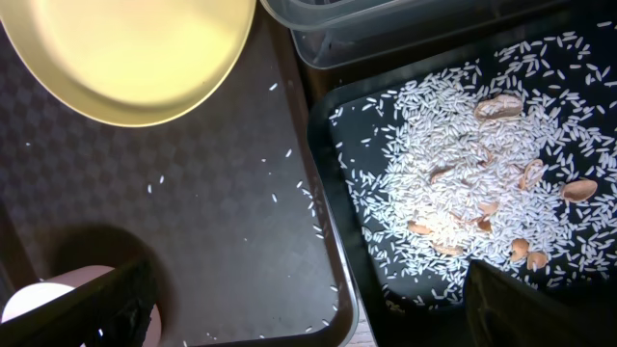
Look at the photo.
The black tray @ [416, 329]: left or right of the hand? The answer is right.
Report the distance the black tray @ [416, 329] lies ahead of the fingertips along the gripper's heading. 0.09 m in the pointing direction.
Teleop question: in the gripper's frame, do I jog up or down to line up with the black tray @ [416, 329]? Shift down.
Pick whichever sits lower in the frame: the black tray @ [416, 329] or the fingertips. The black tray @ [416, 329] is lower in the frame.
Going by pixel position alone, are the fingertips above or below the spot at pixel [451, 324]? In the image, the fingertips are above the spot at pixel [451, 324].
